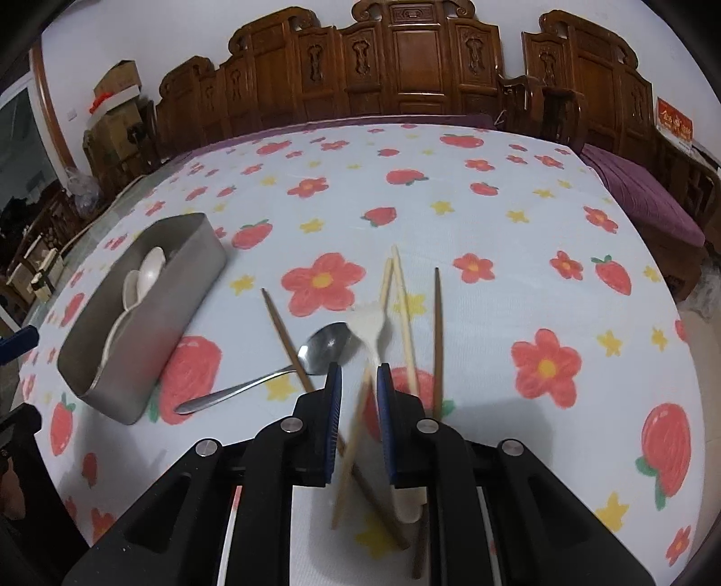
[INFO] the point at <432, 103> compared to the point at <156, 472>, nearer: the point at <156, 472>
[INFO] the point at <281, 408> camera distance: 15.8 centimeters
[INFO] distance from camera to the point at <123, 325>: 20.2 centimeters
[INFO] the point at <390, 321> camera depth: 18.8 centimeters
